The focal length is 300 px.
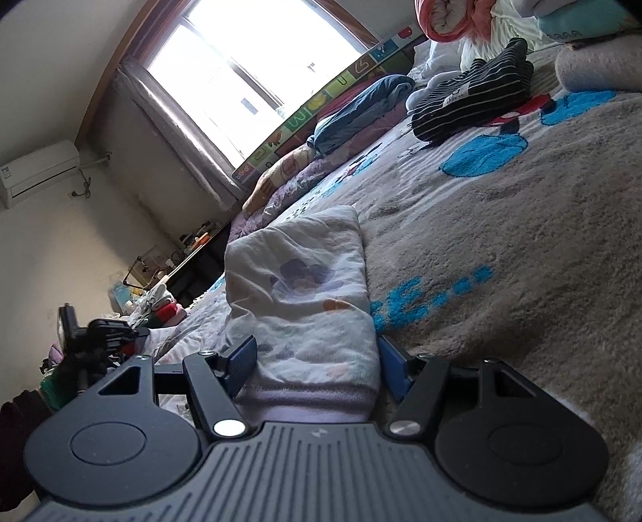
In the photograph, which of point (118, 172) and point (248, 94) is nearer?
point (248, 94)

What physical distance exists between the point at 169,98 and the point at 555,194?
2.351 meters

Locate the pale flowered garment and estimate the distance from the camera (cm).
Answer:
(305, 296), 17.2 cm

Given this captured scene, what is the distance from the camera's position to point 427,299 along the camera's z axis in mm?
137

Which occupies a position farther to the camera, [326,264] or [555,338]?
[326,264]

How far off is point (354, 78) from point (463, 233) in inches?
65.75

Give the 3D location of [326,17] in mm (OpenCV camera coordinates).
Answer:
(41, -1560, 1349)

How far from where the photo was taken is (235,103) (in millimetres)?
1755

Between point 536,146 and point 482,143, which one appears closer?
point 536,146

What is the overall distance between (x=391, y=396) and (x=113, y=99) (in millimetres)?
2826

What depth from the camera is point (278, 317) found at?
159mm

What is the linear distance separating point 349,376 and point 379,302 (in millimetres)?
67

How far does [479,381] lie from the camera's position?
6.9 cm

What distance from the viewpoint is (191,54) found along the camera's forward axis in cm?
158.8

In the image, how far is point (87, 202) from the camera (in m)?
1.863

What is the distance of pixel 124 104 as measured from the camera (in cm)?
174.8

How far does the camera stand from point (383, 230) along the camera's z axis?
0.252 meters

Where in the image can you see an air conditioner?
[38,171]

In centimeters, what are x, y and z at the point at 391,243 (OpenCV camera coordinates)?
(5.4, -2.0, 21.8)
